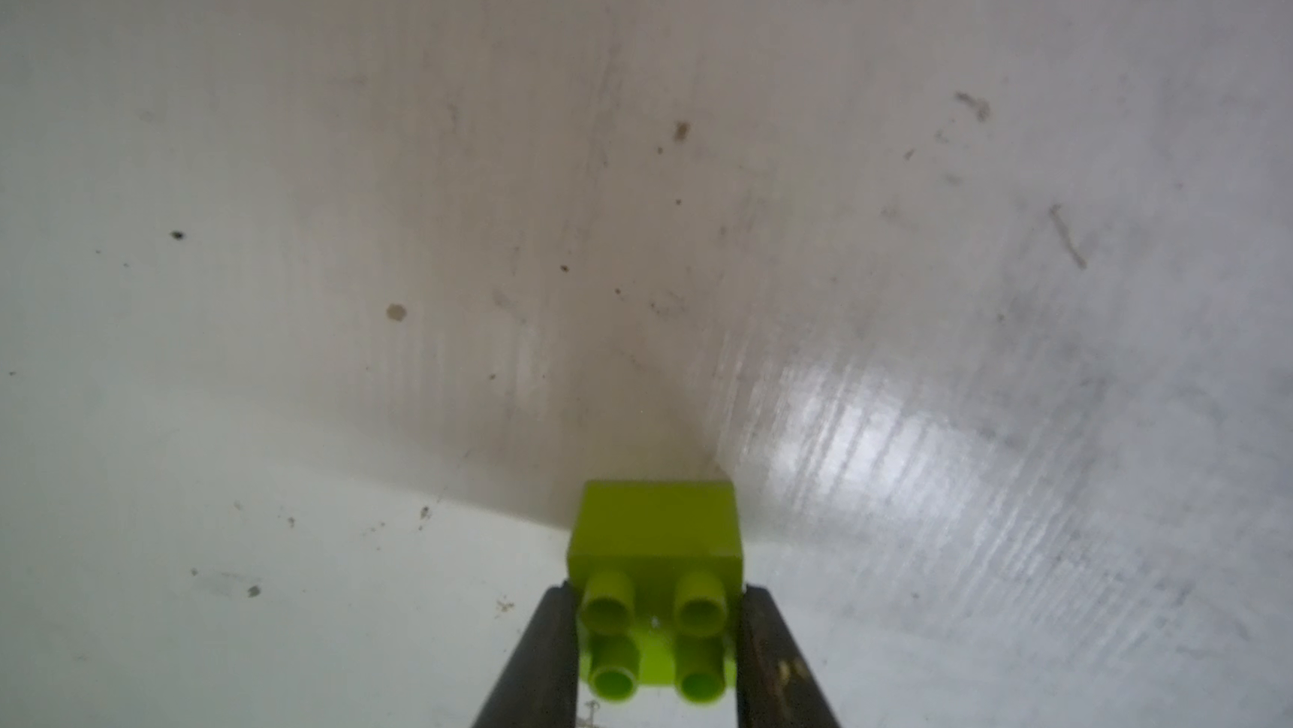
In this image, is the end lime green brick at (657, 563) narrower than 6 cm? Yes
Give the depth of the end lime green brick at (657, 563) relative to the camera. About 3.4 in
